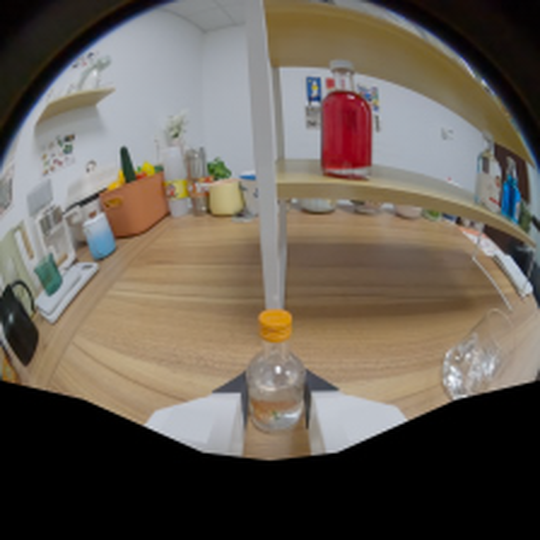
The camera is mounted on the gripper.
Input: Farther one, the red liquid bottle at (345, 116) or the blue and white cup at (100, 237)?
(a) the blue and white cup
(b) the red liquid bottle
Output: a
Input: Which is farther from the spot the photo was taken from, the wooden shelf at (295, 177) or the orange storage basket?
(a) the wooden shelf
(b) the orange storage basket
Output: b
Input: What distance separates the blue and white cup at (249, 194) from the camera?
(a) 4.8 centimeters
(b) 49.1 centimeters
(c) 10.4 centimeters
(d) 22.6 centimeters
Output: b
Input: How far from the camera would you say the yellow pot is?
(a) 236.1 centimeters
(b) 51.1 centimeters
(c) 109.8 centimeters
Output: b
